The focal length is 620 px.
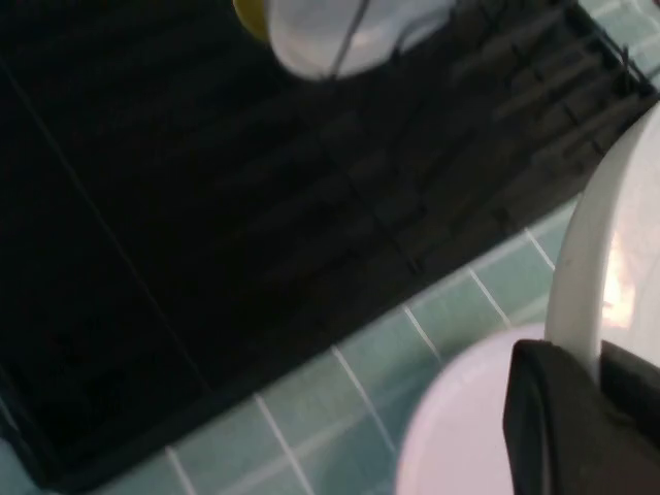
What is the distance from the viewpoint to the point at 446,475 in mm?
330

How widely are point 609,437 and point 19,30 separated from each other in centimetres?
41.8

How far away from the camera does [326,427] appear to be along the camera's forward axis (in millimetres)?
331

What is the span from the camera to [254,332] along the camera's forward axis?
0.341 meters

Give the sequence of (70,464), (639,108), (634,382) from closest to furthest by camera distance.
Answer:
(634,382), (70,464), (639,108)

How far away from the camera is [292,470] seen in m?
0.319

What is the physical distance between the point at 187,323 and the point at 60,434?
0.266ft

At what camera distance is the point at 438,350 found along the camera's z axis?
358 mm

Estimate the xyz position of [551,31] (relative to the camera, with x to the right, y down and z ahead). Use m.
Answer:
(0.161, -0.159, 0.447)

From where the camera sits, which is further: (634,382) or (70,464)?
(70,464)

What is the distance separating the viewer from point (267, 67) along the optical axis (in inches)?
15.93

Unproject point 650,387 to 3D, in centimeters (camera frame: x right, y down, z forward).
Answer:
(4.8, 1.9, 9.2)

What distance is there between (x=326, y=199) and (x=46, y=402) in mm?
187

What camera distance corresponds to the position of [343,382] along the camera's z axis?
34.0 cm

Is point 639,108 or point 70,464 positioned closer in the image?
point 70,464

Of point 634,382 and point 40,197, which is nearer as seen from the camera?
point 634,382

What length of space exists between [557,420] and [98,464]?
27.6 cm

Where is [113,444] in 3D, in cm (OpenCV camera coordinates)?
(-10.4, 9.4, 31.2)

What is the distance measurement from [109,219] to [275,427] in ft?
0.485

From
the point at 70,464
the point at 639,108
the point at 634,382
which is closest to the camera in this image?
the point at 634,382

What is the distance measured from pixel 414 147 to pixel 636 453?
33.6 cm

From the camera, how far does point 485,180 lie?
1.300 ft

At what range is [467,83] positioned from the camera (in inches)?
16.57
